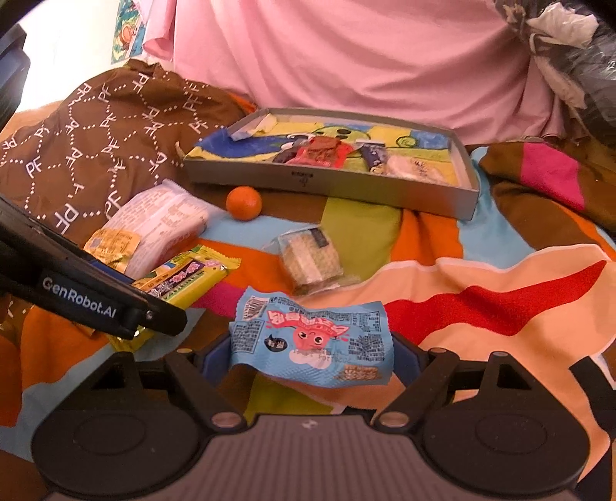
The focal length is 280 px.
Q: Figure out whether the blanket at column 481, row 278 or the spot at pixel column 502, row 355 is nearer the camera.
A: spot at pixel column 502, row 355
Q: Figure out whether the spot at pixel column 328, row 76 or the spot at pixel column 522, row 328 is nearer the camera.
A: spot at pixel column 522, row 328
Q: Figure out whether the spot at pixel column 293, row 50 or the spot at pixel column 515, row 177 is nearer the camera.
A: spot at pixel column 515, row 177
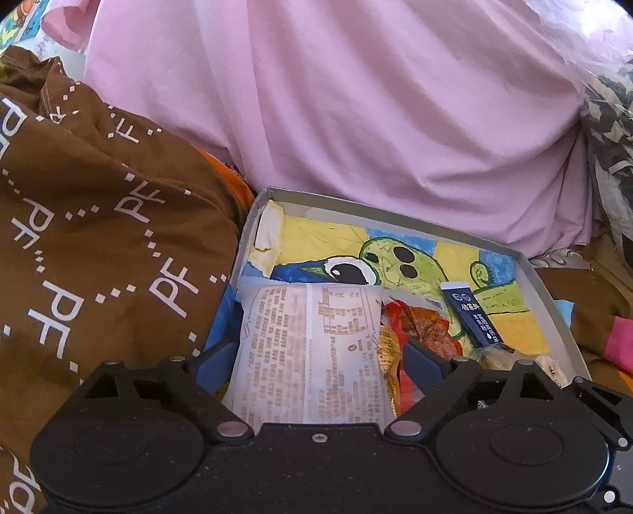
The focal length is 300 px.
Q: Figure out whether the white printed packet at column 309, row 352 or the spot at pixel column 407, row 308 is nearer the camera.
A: white printed packet at column 309, row 352
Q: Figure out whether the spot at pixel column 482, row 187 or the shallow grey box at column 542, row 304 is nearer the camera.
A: shallow grey box at column 542, row 304
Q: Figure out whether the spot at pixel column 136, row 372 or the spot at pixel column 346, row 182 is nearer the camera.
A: spot at pixel column 136, row 372
